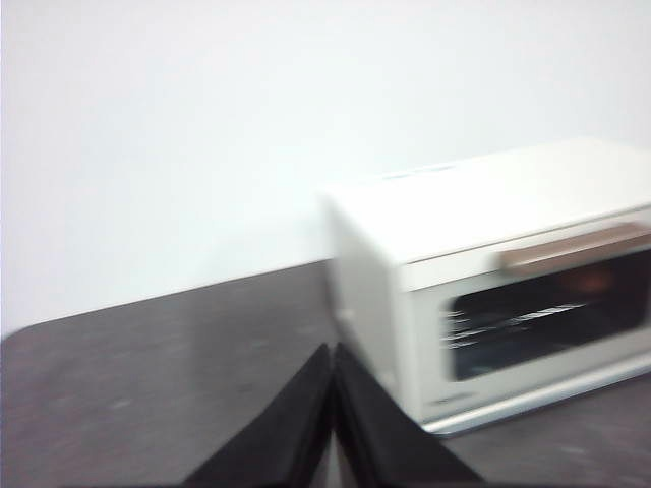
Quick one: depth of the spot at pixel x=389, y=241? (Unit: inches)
approx. 14.4 inches

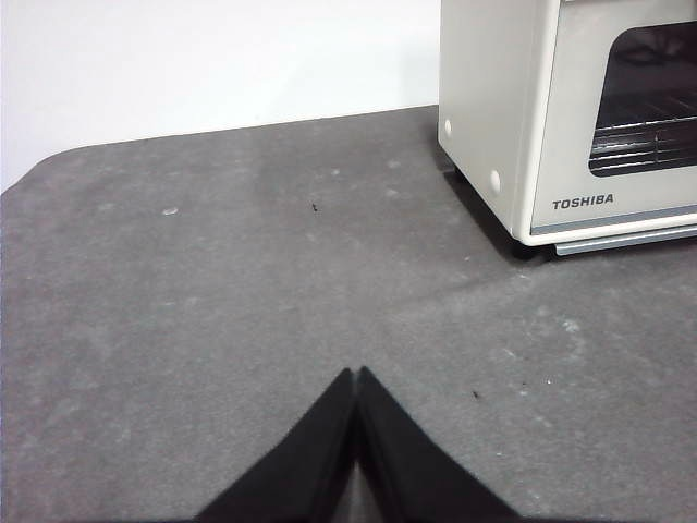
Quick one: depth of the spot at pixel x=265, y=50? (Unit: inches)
approx. 25.2 inches

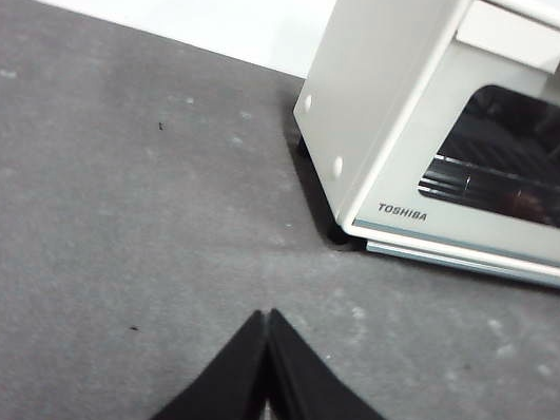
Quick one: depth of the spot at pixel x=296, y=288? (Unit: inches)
approx. 13.0 inches

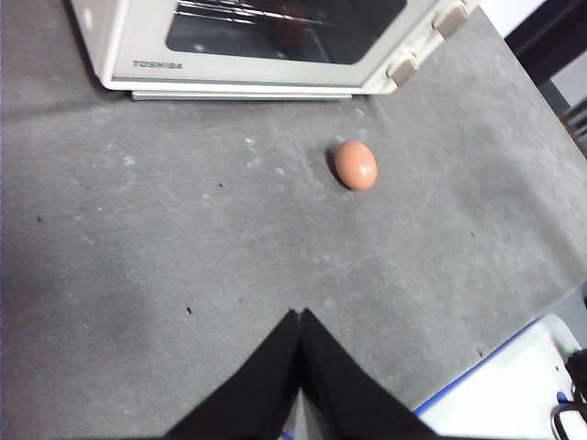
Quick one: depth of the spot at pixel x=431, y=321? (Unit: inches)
approx. 17.4 inches

